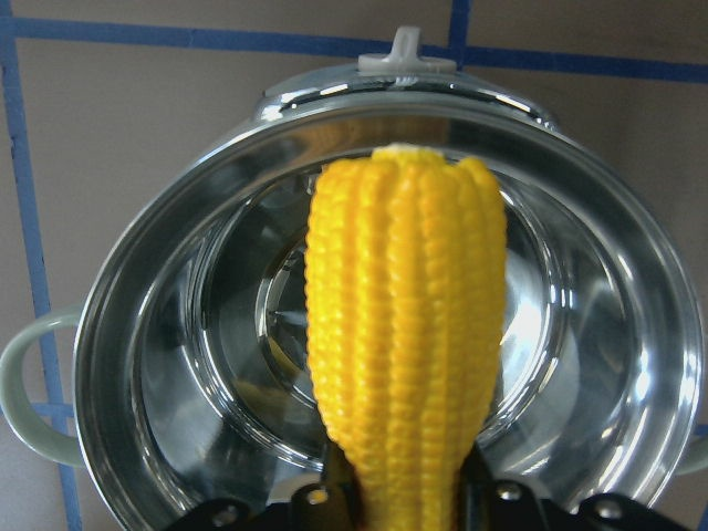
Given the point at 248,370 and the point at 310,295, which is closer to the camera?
the point at 310,295

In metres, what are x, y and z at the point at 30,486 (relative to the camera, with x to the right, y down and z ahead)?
(-0.237, 0.160, 0.366)

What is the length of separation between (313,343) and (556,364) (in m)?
0.187

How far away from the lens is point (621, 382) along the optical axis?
8.73 inches

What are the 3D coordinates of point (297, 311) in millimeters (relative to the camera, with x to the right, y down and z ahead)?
(-35, 26, 288)

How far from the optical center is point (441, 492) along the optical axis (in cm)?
12.9

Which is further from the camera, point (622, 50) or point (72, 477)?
point (72, 477)

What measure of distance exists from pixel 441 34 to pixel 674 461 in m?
0.231

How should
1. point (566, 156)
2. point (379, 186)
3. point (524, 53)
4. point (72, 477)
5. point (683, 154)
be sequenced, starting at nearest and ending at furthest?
1. point (379, 186)
2. point (566, 156)
3. point (524, 53)
4. point (683, 154)
5. point (72, 477)

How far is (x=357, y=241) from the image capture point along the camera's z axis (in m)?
0.117

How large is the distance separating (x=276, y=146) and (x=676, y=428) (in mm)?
188

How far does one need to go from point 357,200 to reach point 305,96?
7.3 cm

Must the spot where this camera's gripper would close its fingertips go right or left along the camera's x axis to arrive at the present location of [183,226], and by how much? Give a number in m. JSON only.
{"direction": "left", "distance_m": 0.071}

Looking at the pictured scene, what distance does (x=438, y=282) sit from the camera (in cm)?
11.7

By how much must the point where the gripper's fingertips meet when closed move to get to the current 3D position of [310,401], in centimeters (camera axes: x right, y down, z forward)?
(-4.1, 2.3, 14.4)

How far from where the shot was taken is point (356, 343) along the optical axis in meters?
0.121

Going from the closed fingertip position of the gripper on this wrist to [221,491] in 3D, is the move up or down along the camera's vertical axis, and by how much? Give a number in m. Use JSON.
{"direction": "down", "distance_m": 0.048}

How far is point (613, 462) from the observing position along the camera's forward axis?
0.222m

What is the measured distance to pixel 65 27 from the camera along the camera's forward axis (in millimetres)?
269

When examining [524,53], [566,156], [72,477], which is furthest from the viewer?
[72,477]

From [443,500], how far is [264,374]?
0.180 meters

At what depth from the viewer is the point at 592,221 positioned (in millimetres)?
187

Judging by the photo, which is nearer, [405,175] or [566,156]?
[405,175]

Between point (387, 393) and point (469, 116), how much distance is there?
0.303 feet

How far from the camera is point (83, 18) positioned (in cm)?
26.8

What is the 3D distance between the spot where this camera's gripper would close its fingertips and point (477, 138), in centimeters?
10.4

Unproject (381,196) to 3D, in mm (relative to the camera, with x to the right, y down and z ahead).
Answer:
(5, -16, 117)
